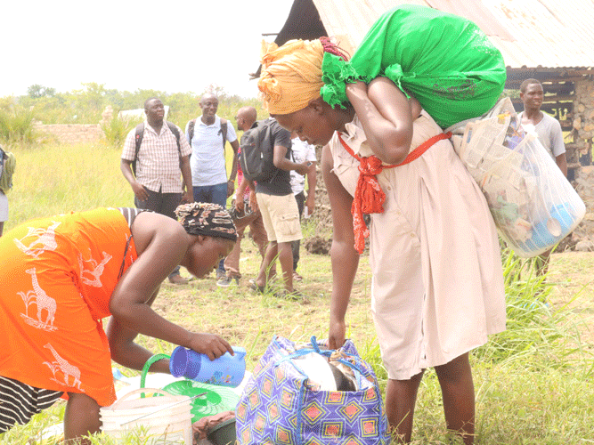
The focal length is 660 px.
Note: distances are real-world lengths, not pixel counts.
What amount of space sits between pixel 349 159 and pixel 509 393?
1.50 meters

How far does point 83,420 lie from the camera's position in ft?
8.22

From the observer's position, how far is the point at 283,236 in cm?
617

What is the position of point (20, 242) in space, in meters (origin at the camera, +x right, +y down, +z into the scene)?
(-1.04, 0.08, 2.50)

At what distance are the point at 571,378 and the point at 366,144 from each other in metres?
1.92

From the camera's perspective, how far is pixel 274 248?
6.31 meters

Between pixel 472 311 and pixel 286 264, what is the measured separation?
397cm

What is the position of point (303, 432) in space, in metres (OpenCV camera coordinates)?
(0.02, 0.71, 2.23)

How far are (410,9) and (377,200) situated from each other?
645 mm

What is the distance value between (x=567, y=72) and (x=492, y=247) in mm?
8441

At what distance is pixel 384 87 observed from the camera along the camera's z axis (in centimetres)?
209

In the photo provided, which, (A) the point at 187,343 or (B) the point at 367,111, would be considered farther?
(A) the point at 187,343

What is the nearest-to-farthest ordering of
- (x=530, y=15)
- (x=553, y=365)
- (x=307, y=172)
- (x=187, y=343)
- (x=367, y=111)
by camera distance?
(x=367, y=111) < (x=187, y=343) < (x=553, y=365) < (x=307, y=172) < (x=530, y=15)

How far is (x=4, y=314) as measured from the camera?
2.46 m

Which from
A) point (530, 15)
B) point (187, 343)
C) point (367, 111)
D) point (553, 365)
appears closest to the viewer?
point (367, 111)

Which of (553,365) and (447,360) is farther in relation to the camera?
(553,365)

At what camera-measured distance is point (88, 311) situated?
2573mm

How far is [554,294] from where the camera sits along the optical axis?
5892 mm

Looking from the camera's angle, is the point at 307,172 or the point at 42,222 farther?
the point at 307,172

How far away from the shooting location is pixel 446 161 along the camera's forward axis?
7.43 feet

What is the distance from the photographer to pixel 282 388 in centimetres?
225

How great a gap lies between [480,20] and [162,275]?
8.74 meters

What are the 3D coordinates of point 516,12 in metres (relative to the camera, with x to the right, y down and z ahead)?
(3.54, -3.39, 10.53)
